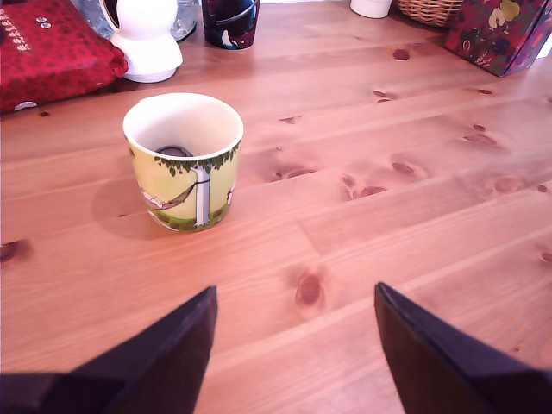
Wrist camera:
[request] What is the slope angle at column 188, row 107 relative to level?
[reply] roughly 70 degrees
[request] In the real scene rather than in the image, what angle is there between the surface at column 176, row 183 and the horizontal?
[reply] roughly 86 degrees
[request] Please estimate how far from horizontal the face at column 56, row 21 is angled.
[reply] roughly 5 degrees
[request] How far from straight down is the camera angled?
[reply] roughly 45 degrees
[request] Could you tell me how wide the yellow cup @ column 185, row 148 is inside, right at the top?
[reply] roughly 7.7 cm
